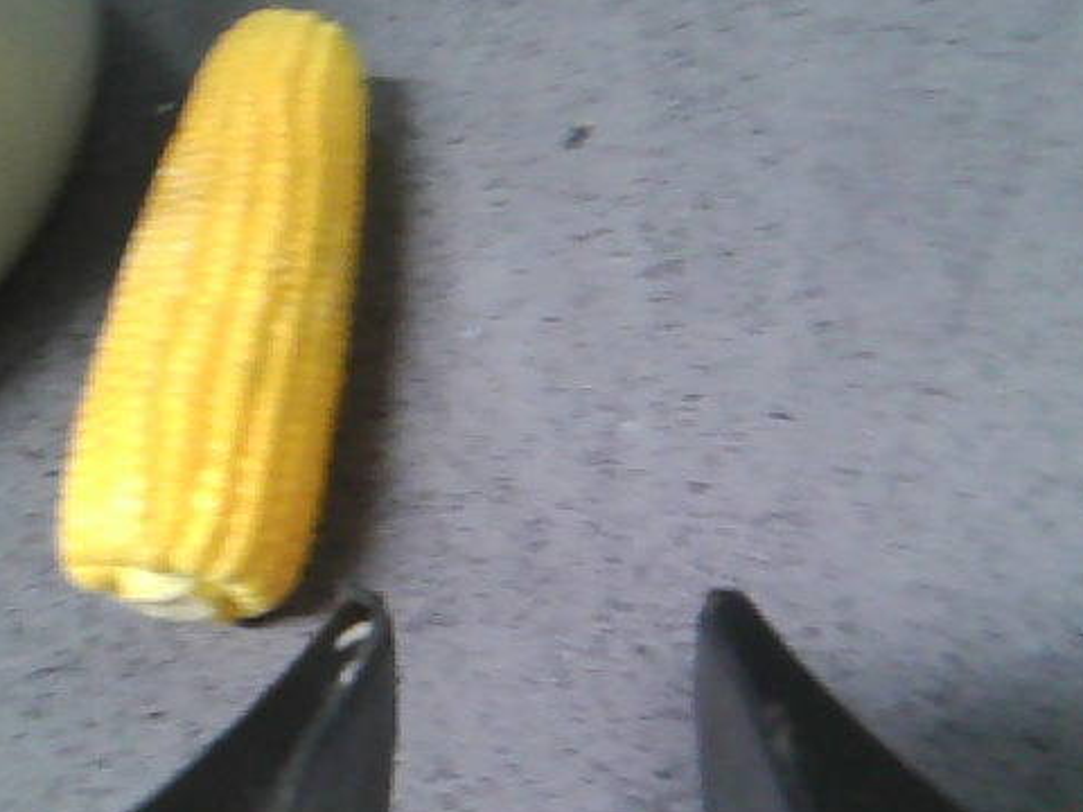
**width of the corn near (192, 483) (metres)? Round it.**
0.05

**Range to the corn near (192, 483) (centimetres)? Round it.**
22

